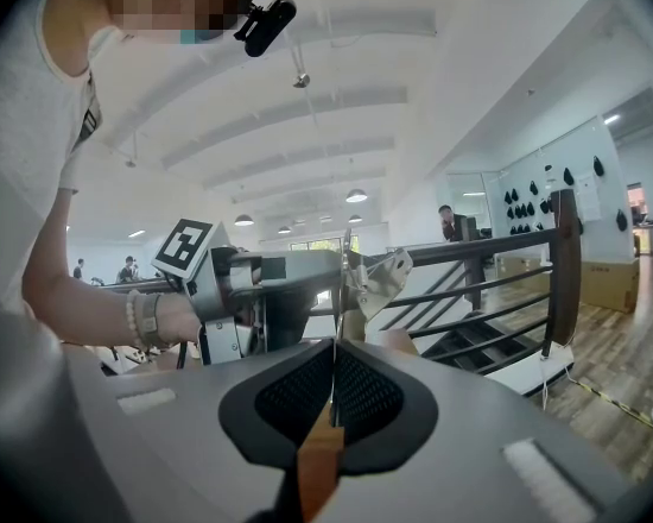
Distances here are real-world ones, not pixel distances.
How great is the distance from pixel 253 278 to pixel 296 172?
525.1cm

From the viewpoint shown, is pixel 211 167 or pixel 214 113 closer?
pixel 214 113

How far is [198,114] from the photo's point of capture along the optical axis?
2288 millimetres

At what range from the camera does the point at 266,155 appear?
152.34 inches

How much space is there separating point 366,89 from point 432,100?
1199mm

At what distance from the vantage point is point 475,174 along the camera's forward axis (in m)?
2.77

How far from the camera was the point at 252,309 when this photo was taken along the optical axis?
176 millimetres

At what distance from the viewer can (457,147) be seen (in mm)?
1635

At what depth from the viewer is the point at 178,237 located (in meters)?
0.15

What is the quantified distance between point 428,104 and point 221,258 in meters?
3.22

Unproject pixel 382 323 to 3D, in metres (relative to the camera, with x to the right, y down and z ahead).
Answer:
(0.687, 0.774, 2.092)

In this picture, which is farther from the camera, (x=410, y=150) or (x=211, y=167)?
(x=211, y=167)

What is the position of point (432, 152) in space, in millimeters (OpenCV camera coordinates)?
(1579, -1624, 2166)

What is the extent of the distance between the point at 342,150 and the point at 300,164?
3.732ft

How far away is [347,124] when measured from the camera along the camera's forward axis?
121.86 inches

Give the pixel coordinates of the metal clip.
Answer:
(376,278)

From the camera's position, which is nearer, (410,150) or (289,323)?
(289,323)

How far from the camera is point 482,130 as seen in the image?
1207 mm
